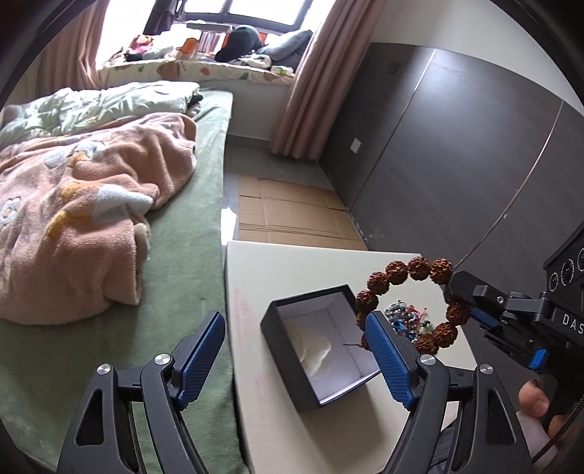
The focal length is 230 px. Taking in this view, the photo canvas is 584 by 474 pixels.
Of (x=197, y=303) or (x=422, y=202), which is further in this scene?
(x=422, y=202)

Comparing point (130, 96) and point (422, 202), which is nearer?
point (130, 96)

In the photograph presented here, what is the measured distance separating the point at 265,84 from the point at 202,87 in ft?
1.44

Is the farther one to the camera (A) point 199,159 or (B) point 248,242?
(A) point 199,159

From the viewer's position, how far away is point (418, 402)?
0.05 metres

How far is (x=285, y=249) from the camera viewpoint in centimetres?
35.7

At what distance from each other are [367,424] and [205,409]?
0.602ft

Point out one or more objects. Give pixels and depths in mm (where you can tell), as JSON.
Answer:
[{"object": "green sheet", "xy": [204, 182], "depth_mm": 421}, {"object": "black open box", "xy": [321, 343], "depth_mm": 258}, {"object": "cream table", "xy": [292, 274], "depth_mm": 327}, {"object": "dark wardrobe", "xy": [456, 145], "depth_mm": 650}, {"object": "brown rough-bead bracelet", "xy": [397, 272]}, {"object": "pink blanket", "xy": [91, 204]}]

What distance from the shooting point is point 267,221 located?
1082 millimetres

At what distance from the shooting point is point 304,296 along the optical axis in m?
0.24

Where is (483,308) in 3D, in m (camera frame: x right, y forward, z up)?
(0.124, 0.106, -0.036)

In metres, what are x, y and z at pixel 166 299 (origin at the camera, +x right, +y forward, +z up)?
(-0.151, 0.233, -0.054)

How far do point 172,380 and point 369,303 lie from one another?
0.446 ft

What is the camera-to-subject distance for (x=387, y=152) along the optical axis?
1036mm

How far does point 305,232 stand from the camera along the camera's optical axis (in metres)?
1.12

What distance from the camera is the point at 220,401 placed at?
18.0 cm

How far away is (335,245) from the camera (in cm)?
111.7

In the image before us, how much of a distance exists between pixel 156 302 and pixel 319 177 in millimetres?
1570
